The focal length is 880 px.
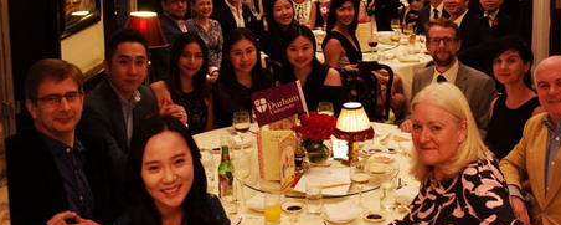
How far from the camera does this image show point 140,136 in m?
2.63

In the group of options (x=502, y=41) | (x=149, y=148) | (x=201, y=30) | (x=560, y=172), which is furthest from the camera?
(x=201, y=30)

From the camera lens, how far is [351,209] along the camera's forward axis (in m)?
3.42

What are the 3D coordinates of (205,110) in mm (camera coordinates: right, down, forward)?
(-442, -14, 5260)

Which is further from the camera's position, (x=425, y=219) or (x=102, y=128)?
(x=102, y=128)

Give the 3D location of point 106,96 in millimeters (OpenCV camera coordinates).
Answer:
(-832, -77, 4289)

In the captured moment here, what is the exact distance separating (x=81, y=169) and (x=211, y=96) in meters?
2.08

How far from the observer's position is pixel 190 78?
17.2 ft

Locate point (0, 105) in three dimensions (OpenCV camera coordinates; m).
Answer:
(-0.38, -0.01, 1.24)

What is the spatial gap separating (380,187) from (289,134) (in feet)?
1.46

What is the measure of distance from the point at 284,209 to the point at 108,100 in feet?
3.99

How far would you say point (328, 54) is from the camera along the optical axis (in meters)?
6.86

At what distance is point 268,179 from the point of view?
3.84 m

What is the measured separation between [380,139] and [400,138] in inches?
4.2

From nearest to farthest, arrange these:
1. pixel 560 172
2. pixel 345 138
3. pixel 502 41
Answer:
pixel 560 172 → pixel 345 138 → pixel 502 41

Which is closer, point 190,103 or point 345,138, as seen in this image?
point 345,138

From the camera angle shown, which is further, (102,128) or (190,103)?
(190,103)

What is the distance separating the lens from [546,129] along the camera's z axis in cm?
329

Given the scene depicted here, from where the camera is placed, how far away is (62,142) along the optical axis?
3259mm

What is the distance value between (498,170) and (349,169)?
1312 millimetres

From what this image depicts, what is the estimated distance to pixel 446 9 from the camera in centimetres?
778

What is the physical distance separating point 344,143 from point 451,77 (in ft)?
4.57

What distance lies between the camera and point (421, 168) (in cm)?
286
